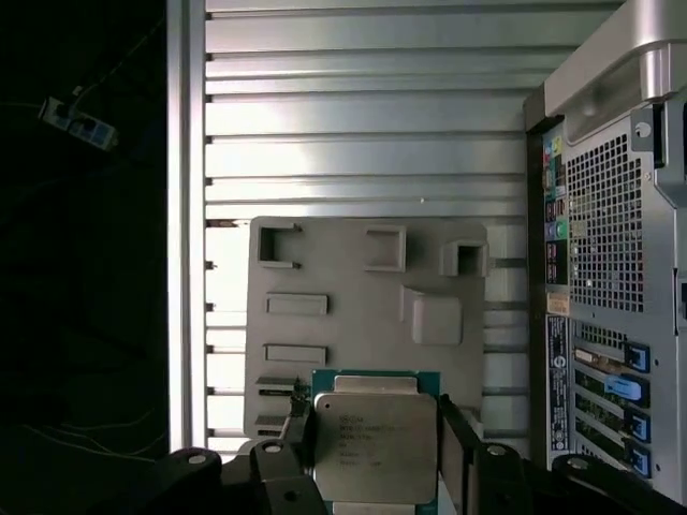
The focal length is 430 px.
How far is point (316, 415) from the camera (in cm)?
14.3
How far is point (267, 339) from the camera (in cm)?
39.1
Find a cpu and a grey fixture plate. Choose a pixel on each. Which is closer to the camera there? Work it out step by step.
Cpu: at (376, 452), depth ≈ 14.2 cm
Grey fixture plate: at (354, 269), depth ≈ 39.0 cm
Comparison: 14.2 < 39.0
Answer: cpu
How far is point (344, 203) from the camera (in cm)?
39.7
